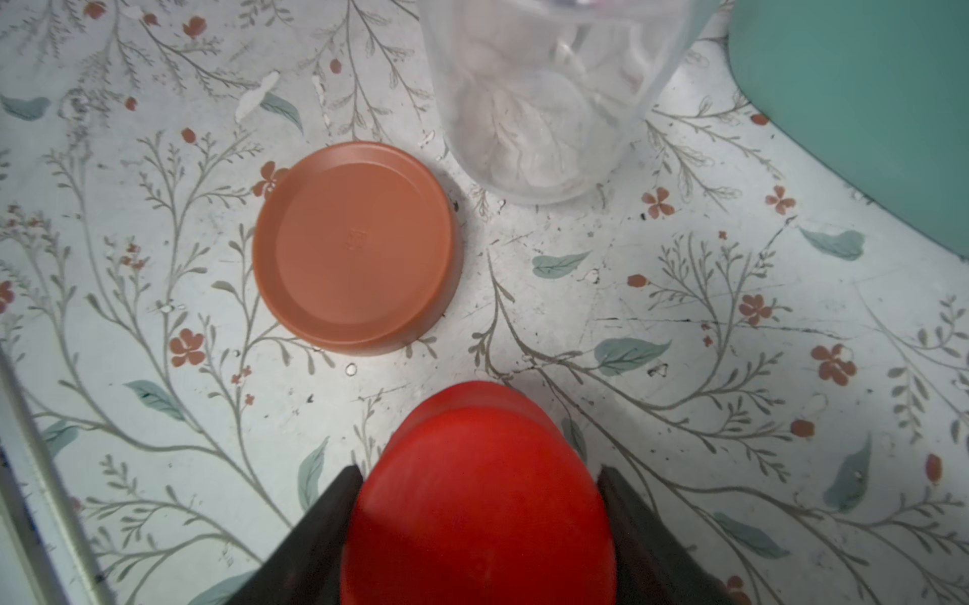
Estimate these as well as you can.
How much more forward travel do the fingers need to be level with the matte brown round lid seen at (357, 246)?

2.6 in

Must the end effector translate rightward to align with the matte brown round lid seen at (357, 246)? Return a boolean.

False

